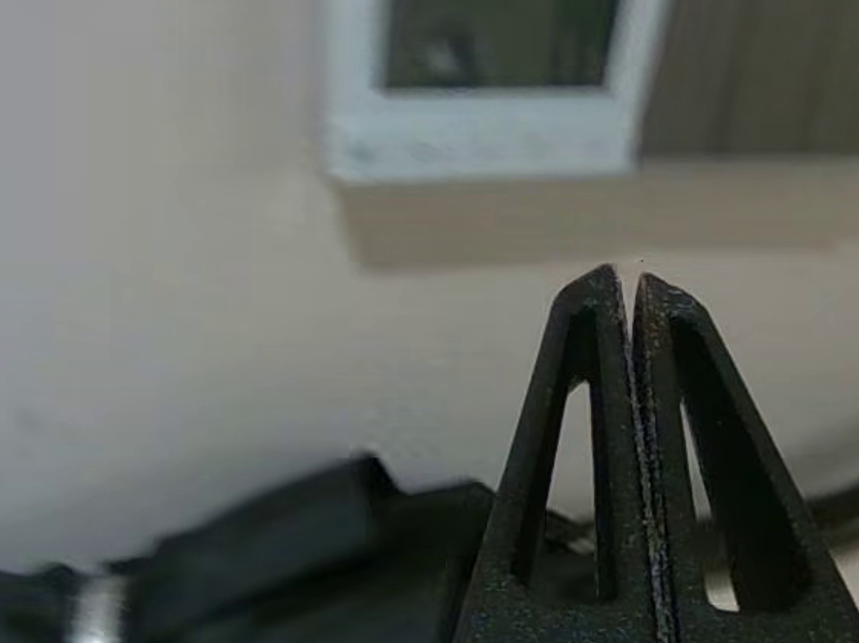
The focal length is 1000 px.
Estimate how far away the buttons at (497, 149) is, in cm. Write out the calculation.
Real size: about 8.2 cm
Edges: (334, 154), (629, 146)
Size in the image = sqrt((629 - 334)^2 + (154 - 146)^2) = 295 px
Depth = focal length * real size / size in the image = 1000 * 8.2 / 295 = 27.8 cm
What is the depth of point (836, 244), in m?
0.361
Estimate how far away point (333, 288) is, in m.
0.304
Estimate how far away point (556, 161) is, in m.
0.279
